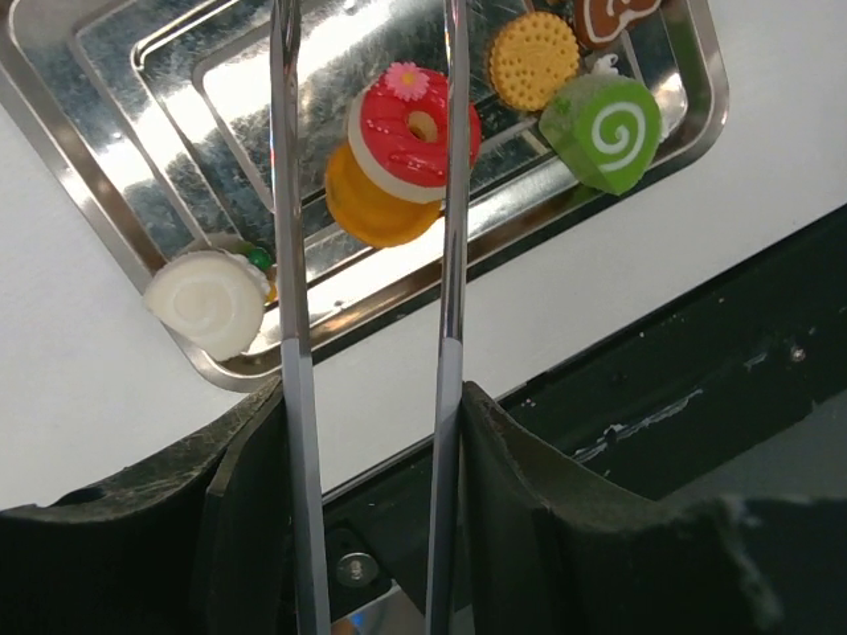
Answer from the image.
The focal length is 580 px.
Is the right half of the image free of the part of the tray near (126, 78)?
Yes
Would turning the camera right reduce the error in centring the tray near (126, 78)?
No
